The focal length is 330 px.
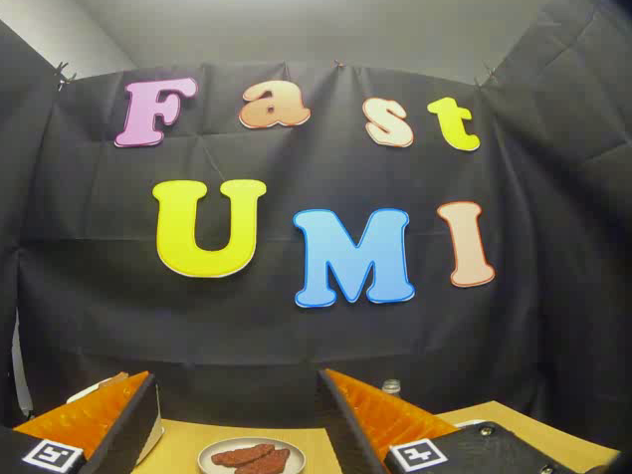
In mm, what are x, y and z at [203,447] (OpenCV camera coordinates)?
(-200, 491, 498)

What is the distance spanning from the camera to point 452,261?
86.9 centimetres

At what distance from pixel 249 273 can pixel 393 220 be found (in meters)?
0.414

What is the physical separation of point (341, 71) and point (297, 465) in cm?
123.6

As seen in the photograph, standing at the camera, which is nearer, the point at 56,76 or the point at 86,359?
the point at 86,359

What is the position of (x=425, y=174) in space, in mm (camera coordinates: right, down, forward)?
(333, -210, 923)

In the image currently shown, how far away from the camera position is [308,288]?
31.25 inches

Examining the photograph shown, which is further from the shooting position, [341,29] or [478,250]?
[341,29]

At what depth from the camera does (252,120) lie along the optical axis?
879 mm

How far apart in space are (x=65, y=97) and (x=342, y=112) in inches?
38.38

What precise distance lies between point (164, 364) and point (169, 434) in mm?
215

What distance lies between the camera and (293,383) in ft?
2.394

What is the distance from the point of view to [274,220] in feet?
2.690

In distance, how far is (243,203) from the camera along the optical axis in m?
0.812

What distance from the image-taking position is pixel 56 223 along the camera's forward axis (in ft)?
2.332

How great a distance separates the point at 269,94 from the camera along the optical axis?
91.3 centimetres

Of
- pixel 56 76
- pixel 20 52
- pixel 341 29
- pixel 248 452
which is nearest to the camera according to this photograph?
pixel 248 452
